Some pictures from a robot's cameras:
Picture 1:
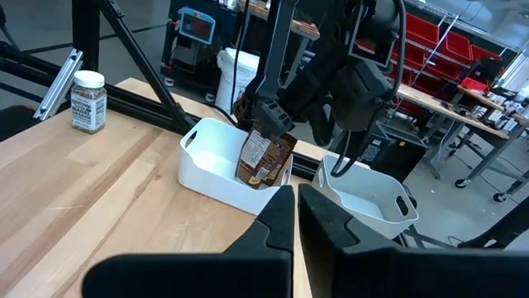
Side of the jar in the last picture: left.
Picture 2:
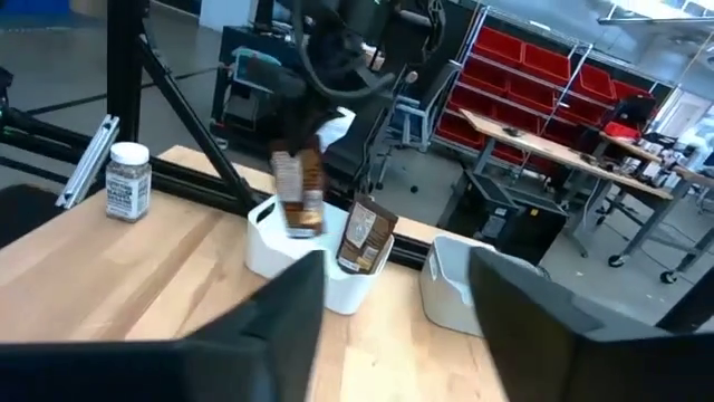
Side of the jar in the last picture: left.
